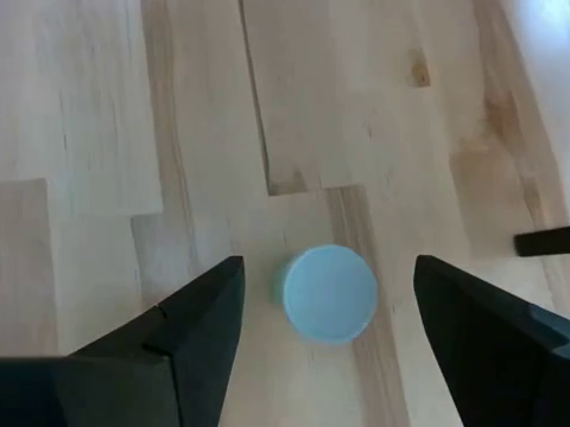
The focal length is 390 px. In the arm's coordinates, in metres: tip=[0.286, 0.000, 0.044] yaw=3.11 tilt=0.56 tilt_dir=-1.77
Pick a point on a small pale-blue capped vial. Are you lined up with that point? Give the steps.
Small pale-blue capped vial: pixel (329, 292)
Spot straight below the gripper: (340, 279)
Gap right in the image ≈ -0.003 m
Gap up in the image ≈ -0.003 m
Image right, in the arm's axes = (cos(yaw), sin(yaw)) = (cos(3.11), sin(3.11)) = (-1.000, 0.032)
Image up, in the arm's axes = (-sin(yaw), cos(yaw)) = (-0.032, -1.000)
Move = gap right × image right + gap up × image up = -0.003 × (-1.000, 0.032) + (-0.003) × (-0.032, -1.000) = (0.003, 0.003) m
Target = tip + move = (0.286, 0.000) + (0.003, 0.003) = (0.289, 0.003) m
Distance to move = √(0.003² + 0.003²) = 0.004 m
Lined up (within 0.02 m)? 0.004 < 0.02, so yes
